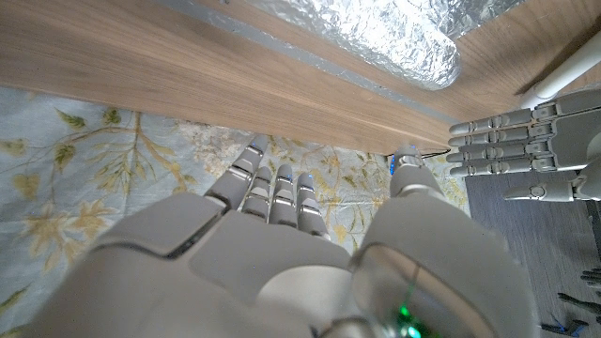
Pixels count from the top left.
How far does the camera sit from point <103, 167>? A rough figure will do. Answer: About 35 cm.
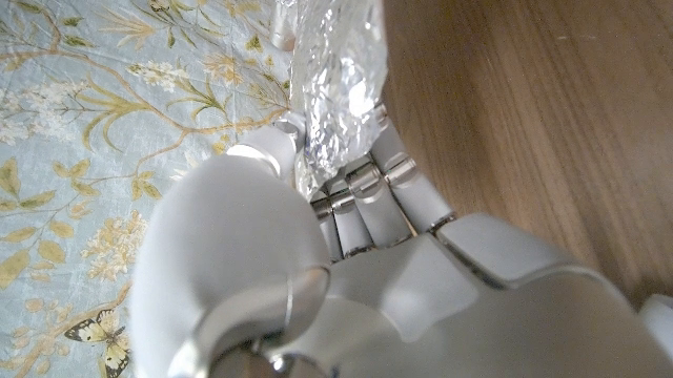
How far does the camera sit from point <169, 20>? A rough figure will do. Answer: About 57 cm.
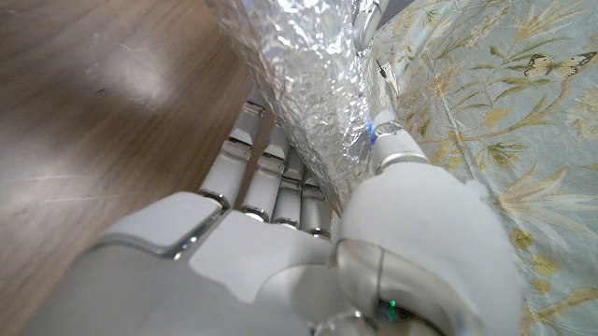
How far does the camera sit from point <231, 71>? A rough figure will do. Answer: About 24 cm.
